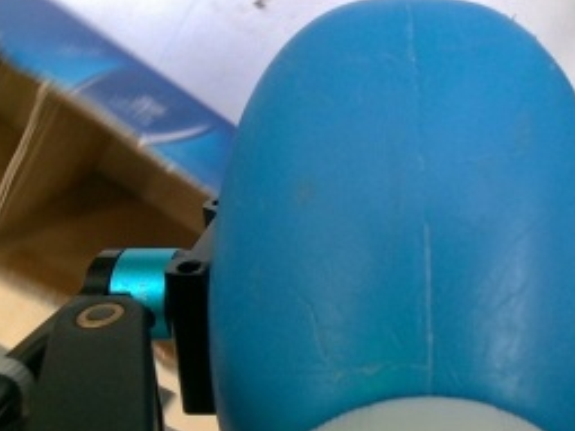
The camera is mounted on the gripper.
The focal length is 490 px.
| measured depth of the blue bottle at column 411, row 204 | 7 centimetres |
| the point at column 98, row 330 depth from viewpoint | 7 centimetres |
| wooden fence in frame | no |
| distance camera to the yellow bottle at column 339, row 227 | not in frame |
